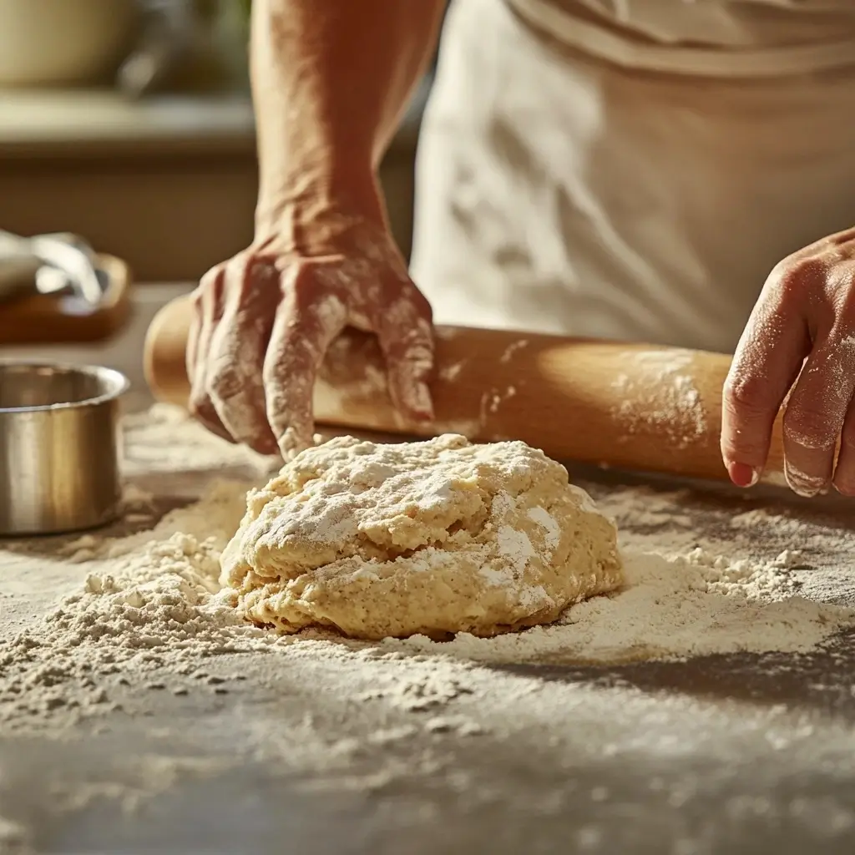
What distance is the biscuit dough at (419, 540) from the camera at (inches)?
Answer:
36.3 in
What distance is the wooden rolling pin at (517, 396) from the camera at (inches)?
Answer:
45.2 in
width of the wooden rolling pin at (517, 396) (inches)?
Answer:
2.4 in
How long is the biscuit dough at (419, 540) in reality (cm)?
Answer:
18.5 cm
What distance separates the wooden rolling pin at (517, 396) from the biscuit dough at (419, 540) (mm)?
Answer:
242 mm
